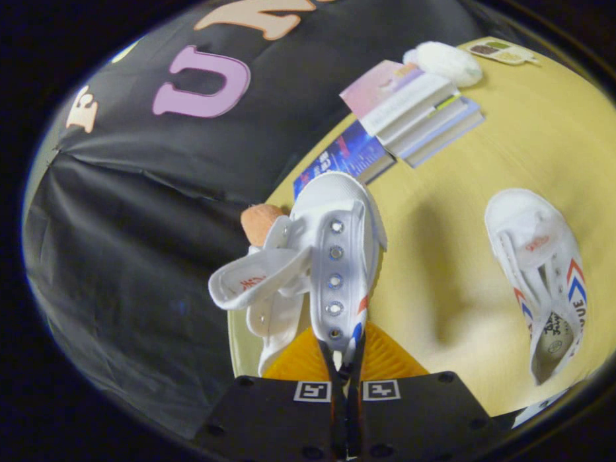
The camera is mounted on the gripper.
Is the point at (200, 168) more remote from the camera than the yellow table at pixel (445, 271)?
Yes.
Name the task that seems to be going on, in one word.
Tidying
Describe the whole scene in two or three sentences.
A gripper with yellow-orange fingers holds a white shoe above a yellowish tabletop, with more white footwear nearby. Several books and a fluffy white object lie farther back on the table. Black material with colorful letters on it hangs behind.
In this picture, how far from the camera is the point at (326, 132)? In cm, please.
68
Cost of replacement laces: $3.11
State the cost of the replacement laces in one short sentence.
The replacement laces cost $3.11.
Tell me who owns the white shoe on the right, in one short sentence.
I can't tell from the photo who owns it.
